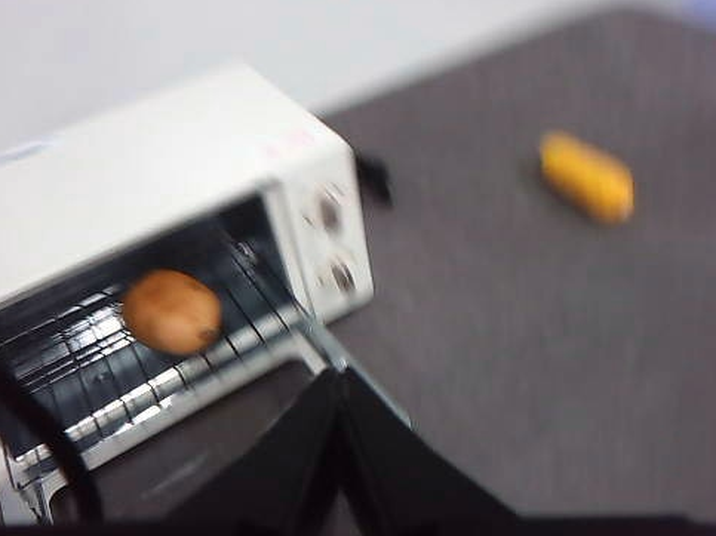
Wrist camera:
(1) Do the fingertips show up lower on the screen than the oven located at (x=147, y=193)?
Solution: Yes.
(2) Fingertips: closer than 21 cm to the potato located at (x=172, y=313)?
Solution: No.
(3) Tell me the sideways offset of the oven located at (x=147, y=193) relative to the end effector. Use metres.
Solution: left: 0.145
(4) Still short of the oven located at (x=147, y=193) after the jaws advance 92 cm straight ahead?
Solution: No.
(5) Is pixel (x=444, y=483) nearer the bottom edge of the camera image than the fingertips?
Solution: Yes.
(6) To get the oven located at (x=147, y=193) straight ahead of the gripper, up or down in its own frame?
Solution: down
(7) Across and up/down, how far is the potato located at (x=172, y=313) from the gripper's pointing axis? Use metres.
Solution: left: 0.128 and down: 0.154
